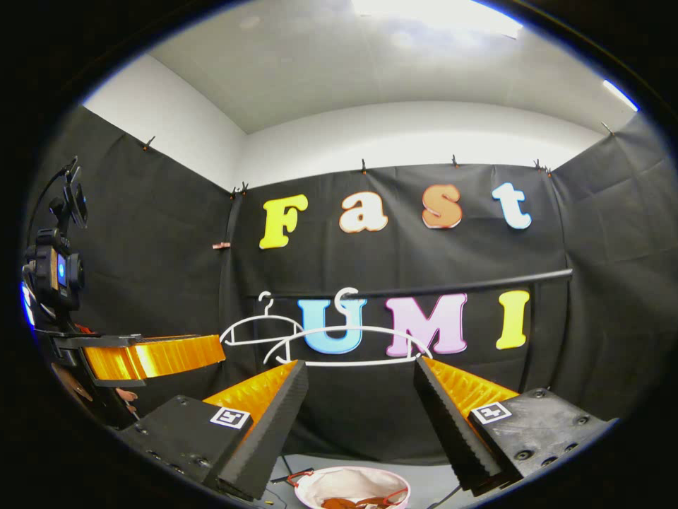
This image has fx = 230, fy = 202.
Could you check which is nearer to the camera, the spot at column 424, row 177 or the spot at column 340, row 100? the spot at column 424, row 177
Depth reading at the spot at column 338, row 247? 112.3 centimetres
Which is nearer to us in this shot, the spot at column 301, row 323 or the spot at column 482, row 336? the spot at column 482, row 336
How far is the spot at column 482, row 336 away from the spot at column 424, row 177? 97.2 centimetres
